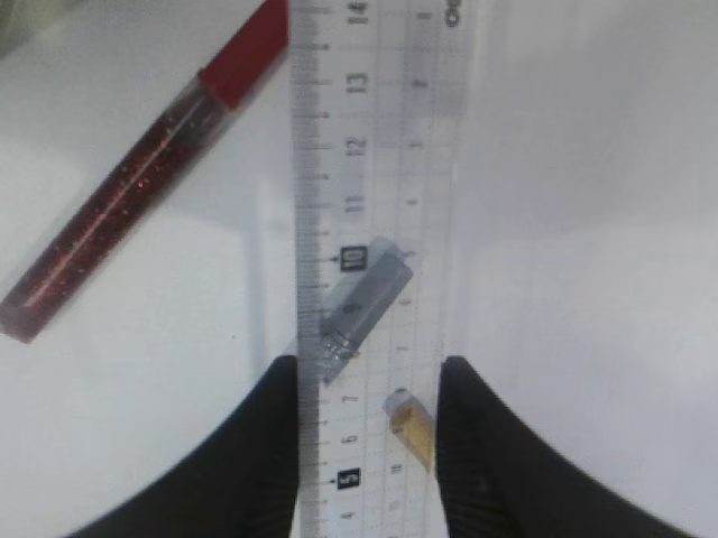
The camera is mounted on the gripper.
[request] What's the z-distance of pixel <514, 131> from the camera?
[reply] 7.0 inches
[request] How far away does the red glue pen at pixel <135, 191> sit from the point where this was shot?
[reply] 6.2 inches
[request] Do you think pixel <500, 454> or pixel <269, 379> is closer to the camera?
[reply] pixel <500, 454>
